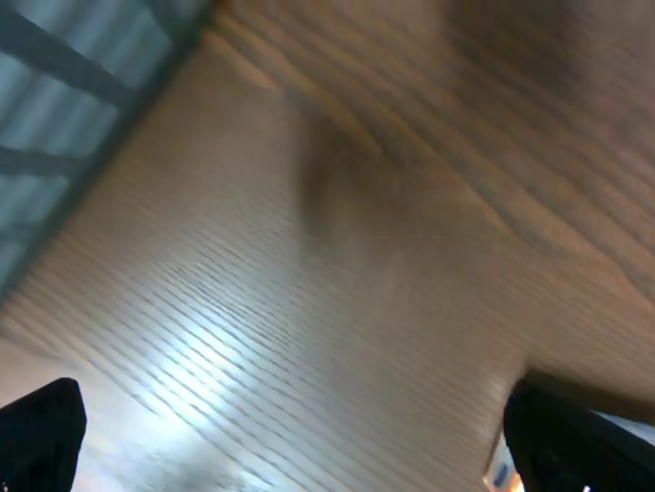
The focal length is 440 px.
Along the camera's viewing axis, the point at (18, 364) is 229mm out.
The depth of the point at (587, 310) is 237mm.
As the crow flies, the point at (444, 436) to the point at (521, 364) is 56mm.
